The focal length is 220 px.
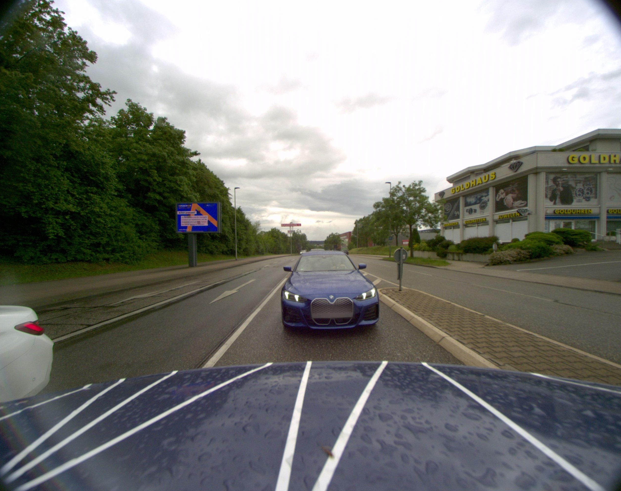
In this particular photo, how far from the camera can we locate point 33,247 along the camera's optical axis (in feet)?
41.0

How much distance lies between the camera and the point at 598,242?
65.1 ft

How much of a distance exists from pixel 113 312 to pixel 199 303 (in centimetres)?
228

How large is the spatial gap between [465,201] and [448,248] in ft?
29.6

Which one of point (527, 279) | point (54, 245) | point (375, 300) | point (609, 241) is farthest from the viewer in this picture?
point (609, 241)

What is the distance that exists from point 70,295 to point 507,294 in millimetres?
16108

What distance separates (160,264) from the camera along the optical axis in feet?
71.3

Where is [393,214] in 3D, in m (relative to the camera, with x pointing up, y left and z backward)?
(3.32, -9.03, -24.34)

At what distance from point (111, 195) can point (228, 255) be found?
78.1ft

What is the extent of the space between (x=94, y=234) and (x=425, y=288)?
70.1 ft

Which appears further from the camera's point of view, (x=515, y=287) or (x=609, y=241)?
(x=609, y=241)

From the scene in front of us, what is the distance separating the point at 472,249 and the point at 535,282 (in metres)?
14.9

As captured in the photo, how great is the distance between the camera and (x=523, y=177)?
79.0 ft

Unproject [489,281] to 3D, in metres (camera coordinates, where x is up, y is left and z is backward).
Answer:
(-1.77, -8.85, -11.04)

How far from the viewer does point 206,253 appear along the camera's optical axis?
3390 cm

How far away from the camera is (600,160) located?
72.2 ft

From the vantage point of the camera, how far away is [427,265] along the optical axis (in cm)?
1915

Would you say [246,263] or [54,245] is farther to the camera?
[246,263]

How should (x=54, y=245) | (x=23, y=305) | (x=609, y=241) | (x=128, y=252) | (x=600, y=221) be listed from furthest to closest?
(x=600, y=221) → (x=609, y=241) → (x=128, y=252) → (x=54, y=245) → (x=23, y=305)

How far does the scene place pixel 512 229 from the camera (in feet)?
83.9

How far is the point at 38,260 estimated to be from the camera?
13.1 meters

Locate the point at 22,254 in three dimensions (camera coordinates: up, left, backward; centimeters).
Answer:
(-48, 1555, -1207)

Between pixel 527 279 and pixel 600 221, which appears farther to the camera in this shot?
pixel 600 221
